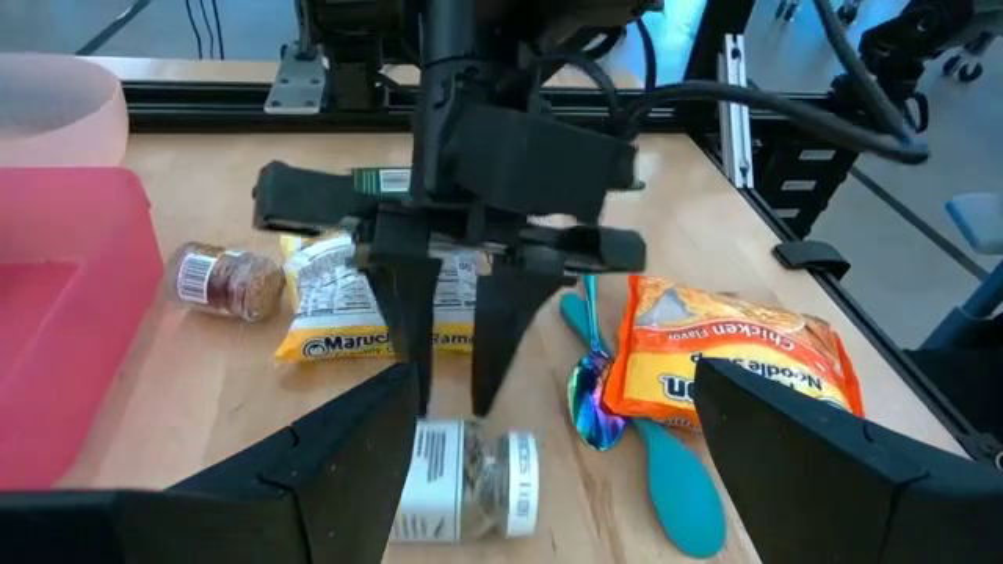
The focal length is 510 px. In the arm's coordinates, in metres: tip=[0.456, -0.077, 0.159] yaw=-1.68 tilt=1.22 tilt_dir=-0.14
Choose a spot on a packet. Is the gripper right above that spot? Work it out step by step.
Packet: pixel (684, 323)
Spot straight below the gripper: below the image
Offset right in the image: about 0.107 m
Offset up in the image: about 0.146 m
Image right, in the arm's axes = (cos(yaw), sin(yaw)) = (cos(-1.68), sin(-1.68)) = (-0.109, -0.994)
Image up, in the arm's axes = (-sin(yaw), cos(yaw)) = (0.994, -0.109)
Move = offset right * image right + offset up * image up = 0.107 * (-0.109, -0.994) + 0.146 * (0.994, -0.109) = (0.133, -0.122) m
Goal = tip + move = (0.456, -0.077) + (0.133, -0.122) = (0.589, -0.199) m
Distance to move = sqrt(0.133^2 + (-0.122)^2) = 0.180 m
Lined up (within 0.02 m)? 0.180 >= 0.02, so no
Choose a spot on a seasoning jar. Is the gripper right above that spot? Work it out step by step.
Seasoning jar: pixel (228, 282)
Spot straight below the gripper: below the image
Offset right in the image: about -0.163 m
Offset up in the image: about 0.155 m
Image right, in the arm's axes = (cos(yaw), sin(yaw)) = (cos(-1.68), sin(-1.68)) = (-0.109, -0.994)
Image up, in the arm's axes = (-sin(yaw), cos(yaw)) = (0.994, -0.109)
Move = offset right * image right + offset up * image up = -0.163 * (-0.109, -0.994) + 0.155 * (0.994, -0.109) = (0.172, 0.145) m
Goal = tip + move = (0.456, -0.077) + (0.172, 0.145) = (0.628, 0.068) m
Distance to move = sqrt(0.172^2 + 0.145^2) = 0.225 m
Lined up (within 0.02 m)? 0.225 >= 0.02, so no
